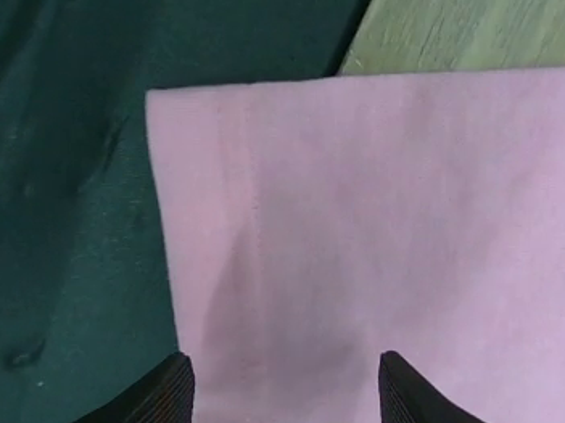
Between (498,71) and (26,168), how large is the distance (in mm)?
112

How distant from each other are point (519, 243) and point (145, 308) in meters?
0.095

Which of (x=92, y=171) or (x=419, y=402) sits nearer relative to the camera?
(x=419, y=402)

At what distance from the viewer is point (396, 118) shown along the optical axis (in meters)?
0.149

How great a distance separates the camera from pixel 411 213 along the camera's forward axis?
153mm

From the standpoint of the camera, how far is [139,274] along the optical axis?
161mm

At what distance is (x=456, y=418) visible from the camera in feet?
0.322

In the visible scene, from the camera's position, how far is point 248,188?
6.07 inches

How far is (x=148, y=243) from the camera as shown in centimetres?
15.9

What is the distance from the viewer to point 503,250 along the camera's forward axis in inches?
6.04

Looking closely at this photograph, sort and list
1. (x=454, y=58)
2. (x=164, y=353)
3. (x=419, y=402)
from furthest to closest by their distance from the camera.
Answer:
1. (x=164, y=353)
2. (x=454, y=58)
3. (x=419, y=402)

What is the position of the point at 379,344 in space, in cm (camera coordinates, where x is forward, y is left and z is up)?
(16.0, -2.5, -3.4)

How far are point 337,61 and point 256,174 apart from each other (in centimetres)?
3.2

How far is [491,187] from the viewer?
0.150 m

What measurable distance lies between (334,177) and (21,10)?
3.07 inches

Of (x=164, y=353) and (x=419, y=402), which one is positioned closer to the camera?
(x=419, y=402)

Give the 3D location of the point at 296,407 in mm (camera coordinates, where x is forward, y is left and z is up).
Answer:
(166, -4, -52)

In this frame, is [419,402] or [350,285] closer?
[419,402]

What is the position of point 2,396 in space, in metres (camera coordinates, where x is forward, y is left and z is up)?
(0.171, 0.076, -0.050)

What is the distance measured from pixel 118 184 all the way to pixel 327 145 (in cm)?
5.1

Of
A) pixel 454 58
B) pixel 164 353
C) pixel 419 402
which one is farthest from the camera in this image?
pixel 164 353

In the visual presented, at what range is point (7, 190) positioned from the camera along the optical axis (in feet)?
0.512
